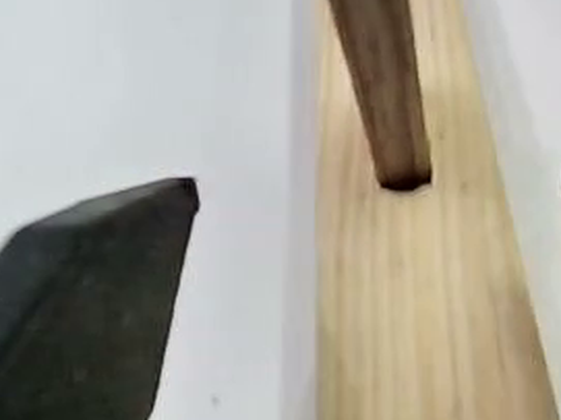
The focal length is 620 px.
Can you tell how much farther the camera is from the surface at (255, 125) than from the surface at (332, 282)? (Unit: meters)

0.073

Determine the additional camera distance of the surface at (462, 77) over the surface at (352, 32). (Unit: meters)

0.051

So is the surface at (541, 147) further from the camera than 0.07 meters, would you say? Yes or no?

yes

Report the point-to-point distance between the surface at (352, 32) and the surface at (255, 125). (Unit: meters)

0.100

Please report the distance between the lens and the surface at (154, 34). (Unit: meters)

0.214

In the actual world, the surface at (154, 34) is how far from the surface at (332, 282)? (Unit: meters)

0.135

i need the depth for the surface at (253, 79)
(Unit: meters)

0.195

